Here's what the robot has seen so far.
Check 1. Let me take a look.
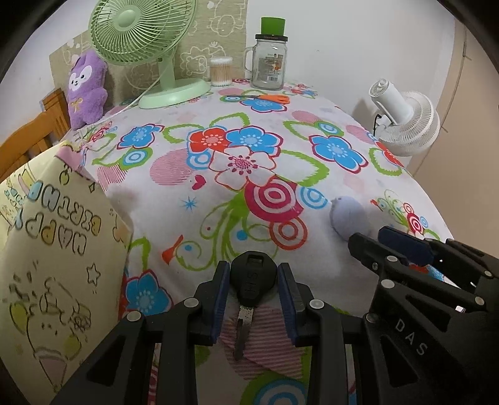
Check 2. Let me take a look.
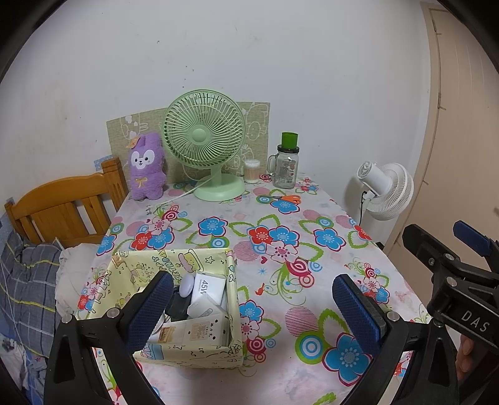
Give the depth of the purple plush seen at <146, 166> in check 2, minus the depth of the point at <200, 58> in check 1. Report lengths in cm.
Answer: 16.0 centimeters.
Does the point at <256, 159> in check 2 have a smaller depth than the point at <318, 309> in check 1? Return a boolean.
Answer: False
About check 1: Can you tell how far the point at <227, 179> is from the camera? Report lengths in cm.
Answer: 17.9 centimeters.
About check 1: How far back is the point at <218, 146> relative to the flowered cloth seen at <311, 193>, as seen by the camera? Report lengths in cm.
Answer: 4.1 centimeters.
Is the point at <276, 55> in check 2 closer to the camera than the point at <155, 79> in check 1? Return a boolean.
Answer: False
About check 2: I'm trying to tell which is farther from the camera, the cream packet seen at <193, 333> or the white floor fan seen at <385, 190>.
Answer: The white floor fan.
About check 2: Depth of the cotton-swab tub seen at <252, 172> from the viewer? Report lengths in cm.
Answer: 65.3 centimeters.
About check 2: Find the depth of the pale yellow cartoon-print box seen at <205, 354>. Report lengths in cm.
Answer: 15.1 centimeters.
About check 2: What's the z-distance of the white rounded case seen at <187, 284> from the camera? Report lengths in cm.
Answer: 26.1 centimeters.
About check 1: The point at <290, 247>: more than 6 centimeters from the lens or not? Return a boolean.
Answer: True
